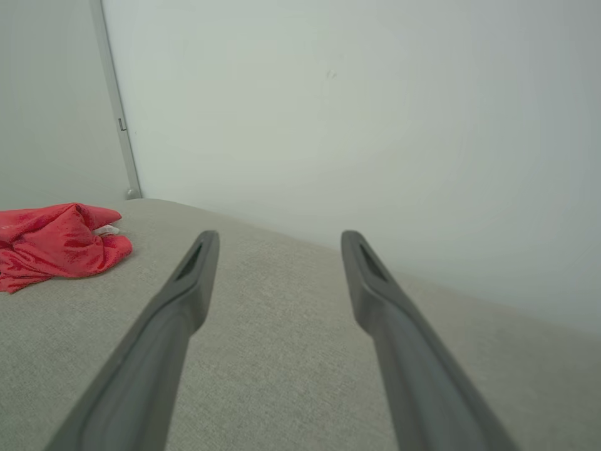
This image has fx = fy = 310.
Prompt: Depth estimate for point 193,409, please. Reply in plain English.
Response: 242 mm or so.

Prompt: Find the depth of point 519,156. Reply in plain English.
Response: Close to 476 mm.

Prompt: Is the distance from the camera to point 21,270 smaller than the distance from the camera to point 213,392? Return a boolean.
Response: False

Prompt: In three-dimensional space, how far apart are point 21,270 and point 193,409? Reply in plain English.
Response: 304 mm

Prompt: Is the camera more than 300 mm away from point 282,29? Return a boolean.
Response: True

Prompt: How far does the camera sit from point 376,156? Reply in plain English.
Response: About 573 mm from the camera.

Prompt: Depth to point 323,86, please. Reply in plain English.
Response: 571 mm from the camera.

